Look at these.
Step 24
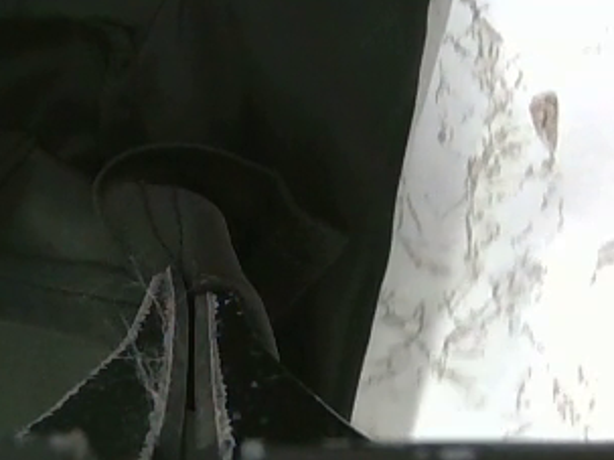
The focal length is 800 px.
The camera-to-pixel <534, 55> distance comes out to 21.5 centimetres.
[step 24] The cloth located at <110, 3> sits 22.0 centimetres from the camera.
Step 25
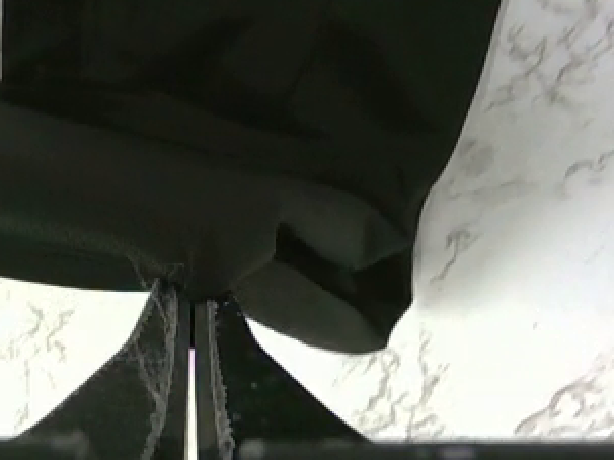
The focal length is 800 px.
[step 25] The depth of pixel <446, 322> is 30.8 centimetres.
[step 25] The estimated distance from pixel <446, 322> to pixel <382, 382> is 3.7 centimetres.
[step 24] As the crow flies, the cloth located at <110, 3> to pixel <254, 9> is 4.3 centimetres.
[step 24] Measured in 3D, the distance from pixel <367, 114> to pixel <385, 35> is 2.1 centimetres.
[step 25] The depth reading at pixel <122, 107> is 32.6 centimetres.
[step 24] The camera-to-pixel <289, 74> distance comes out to 21.4 centimetres.
